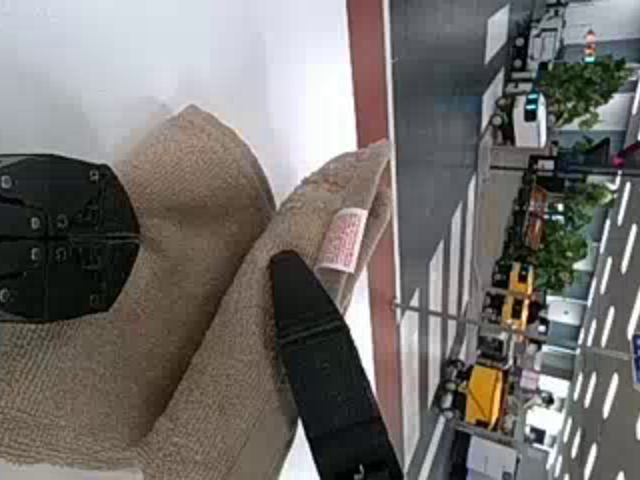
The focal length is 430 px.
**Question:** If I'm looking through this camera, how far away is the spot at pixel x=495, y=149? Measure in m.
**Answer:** around 6.66 m

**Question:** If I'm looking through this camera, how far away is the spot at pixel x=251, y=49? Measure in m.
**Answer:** around 0.28 m

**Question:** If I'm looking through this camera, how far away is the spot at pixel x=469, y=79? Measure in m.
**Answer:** around 5.17 m

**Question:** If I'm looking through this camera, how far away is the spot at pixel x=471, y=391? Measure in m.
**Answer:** around 6.78 m

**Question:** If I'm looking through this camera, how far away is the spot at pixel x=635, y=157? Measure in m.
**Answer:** around 5.64 m

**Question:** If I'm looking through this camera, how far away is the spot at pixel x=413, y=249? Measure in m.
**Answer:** around 4.06 m

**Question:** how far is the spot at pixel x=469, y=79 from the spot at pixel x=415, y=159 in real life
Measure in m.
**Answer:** around 2.06 m

